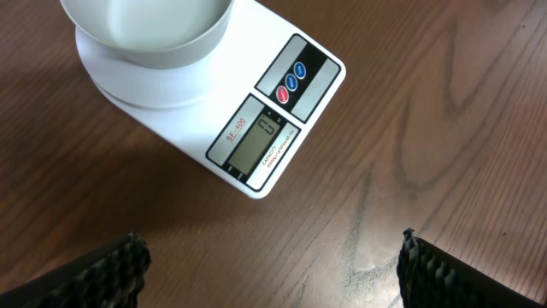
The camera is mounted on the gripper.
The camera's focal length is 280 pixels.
> In the direction the fingers point, how far is the display at pixel (x=265, y=128) ahead of the jaws? Answer in a sentence.
I'd say 15.5 cm.
> What is the Euclidean distance from the gripper fingertips to the white scale at pixel (x=234, y=106)? Tell me briefly.
About 16.5 cm.
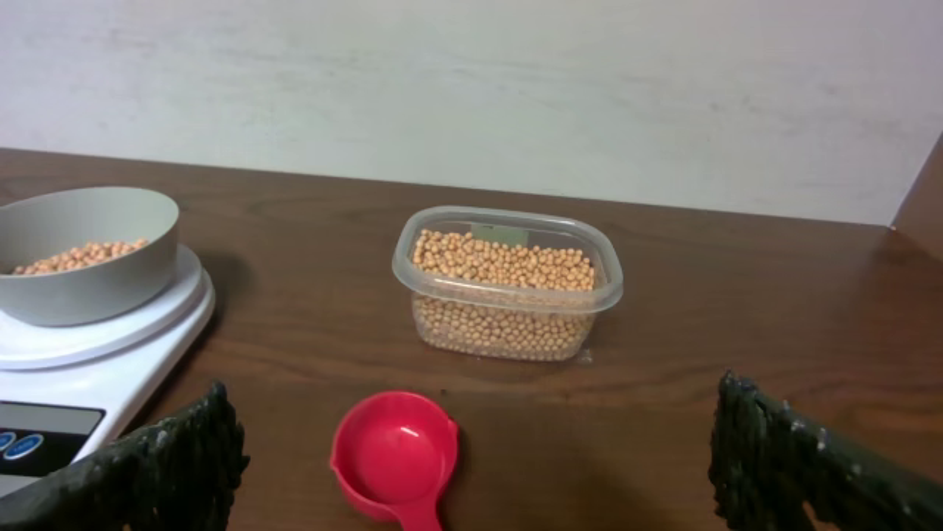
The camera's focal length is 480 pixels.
> In the direction the fingers point, how far is the scoop at pixel (x=394, y=455) ahead of the jaws? Answer in a sentence.
I'd say 12.3 cm.
> What is the Euclidean distance from the gripper fingertips to the scale at pixel (x=83, y=373)? Tell me briefly.
About 29.7 cm.
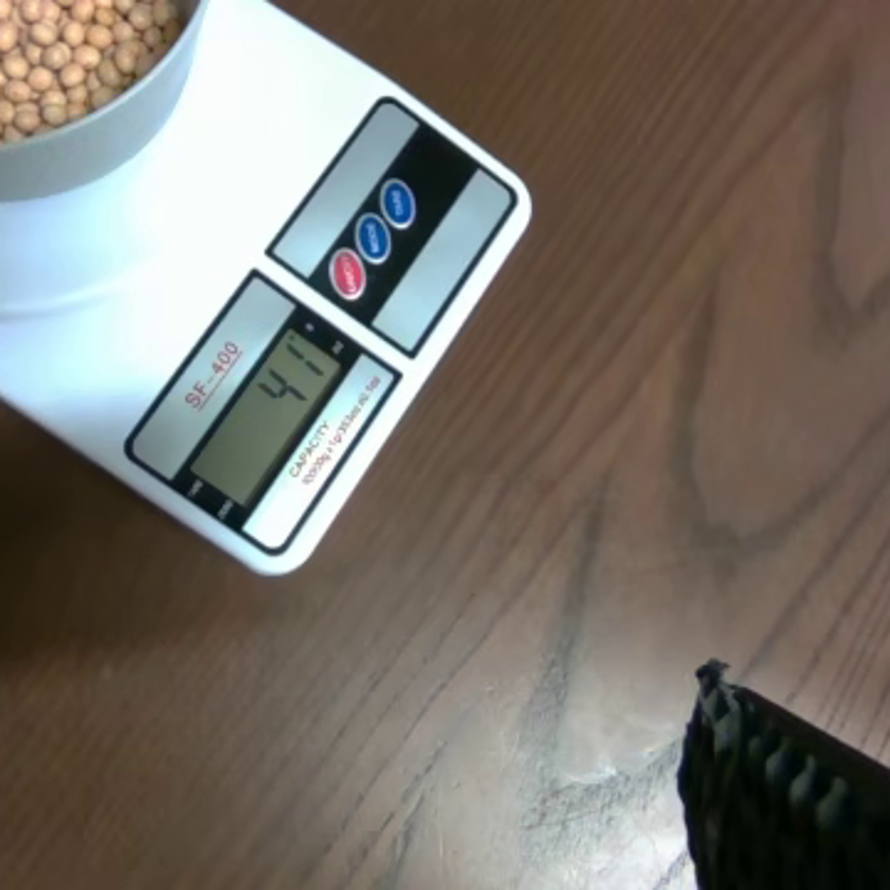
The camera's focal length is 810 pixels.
> In the direction the fingers point, how far is the scale at pixel (x=208, y=307) ahead of the jaws? Answer in a sentence.
I'd say 15.9 cm.
> What is the Euclidean distance from the gripper fingertips to the display at pixel (x=280, y=399)? Tell me briefly.
About 15.0 cm.
